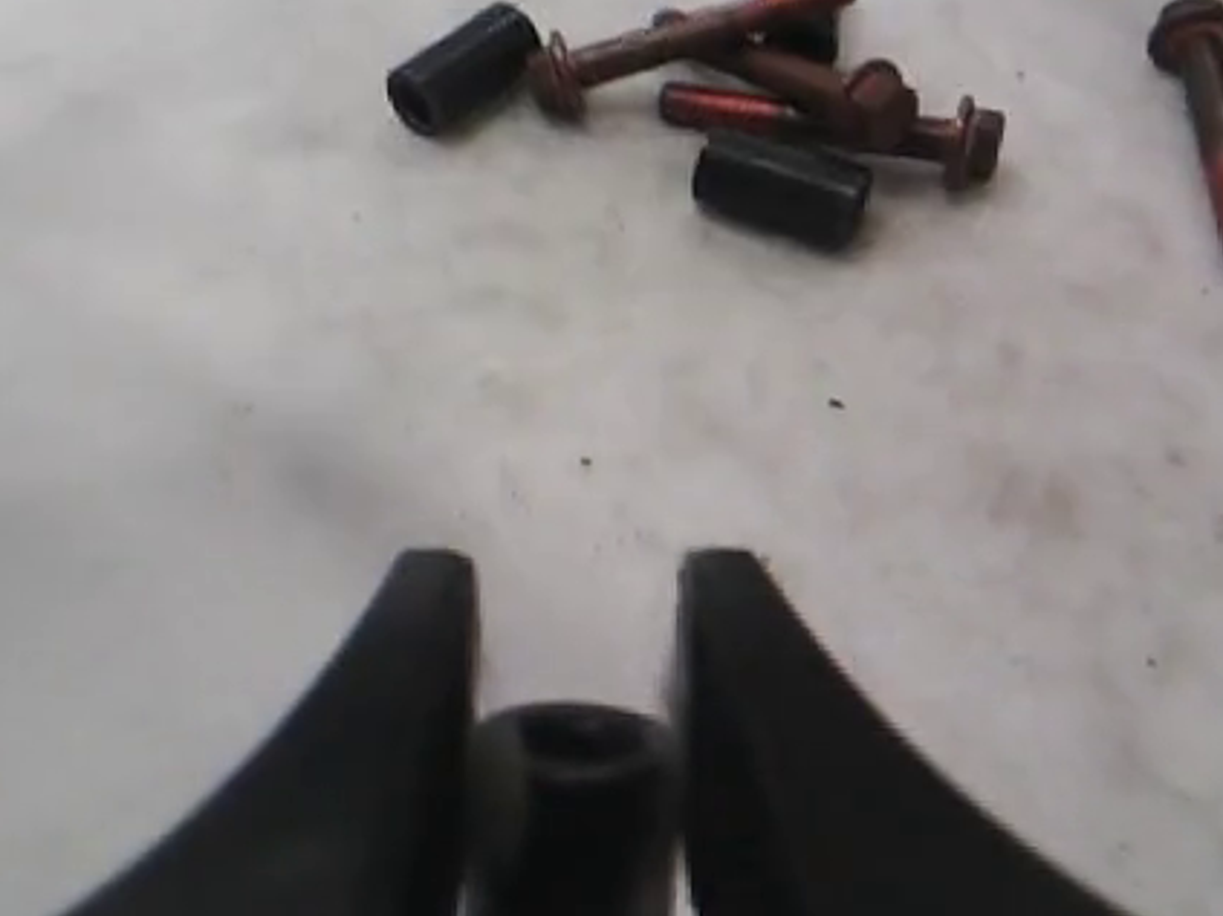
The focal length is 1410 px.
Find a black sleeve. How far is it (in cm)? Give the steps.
Position in the image: (568, 790)
Opposite edges: (467, 858), (675, 868)
Size in pixels = √((675 − 467)² + (868 − 858)²) = 208 px
Actual size ≈ 1.5 cm
Depth = focal length × actual size ÷ size in pixels = 1410 × 1.5 ÷ 208 = 10.2 cm
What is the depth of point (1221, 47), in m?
0.319
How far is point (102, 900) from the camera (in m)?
0.069
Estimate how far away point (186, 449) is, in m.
0.258
